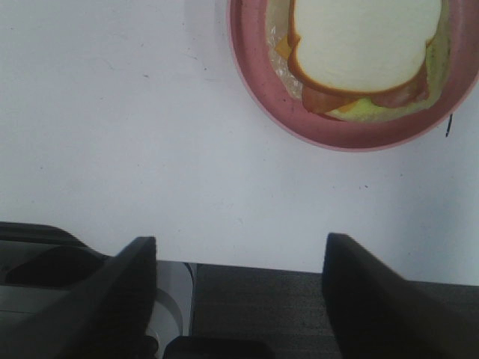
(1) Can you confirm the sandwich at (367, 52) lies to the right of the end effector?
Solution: yes
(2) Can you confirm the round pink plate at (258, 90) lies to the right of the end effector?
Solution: yes
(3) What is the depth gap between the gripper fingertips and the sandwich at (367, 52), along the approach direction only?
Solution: I'd say 17.8 centimeters.
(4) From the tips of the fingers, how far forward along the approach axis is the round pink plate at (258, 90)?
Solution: Something like 21.1 centimeters.
